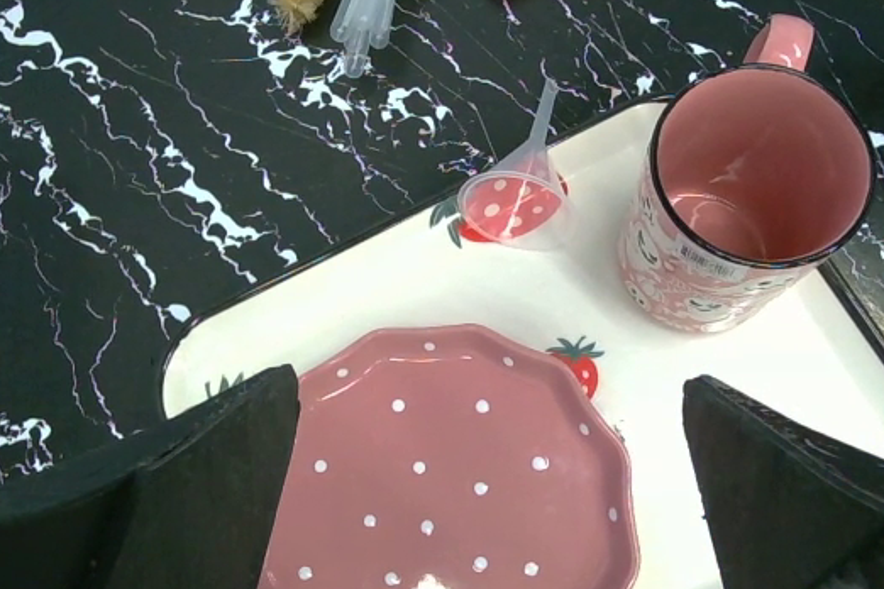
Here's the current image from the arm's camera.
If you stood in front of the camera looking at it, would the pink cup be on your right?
No.
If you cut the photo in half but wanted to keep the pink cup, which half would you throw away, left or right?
Left.
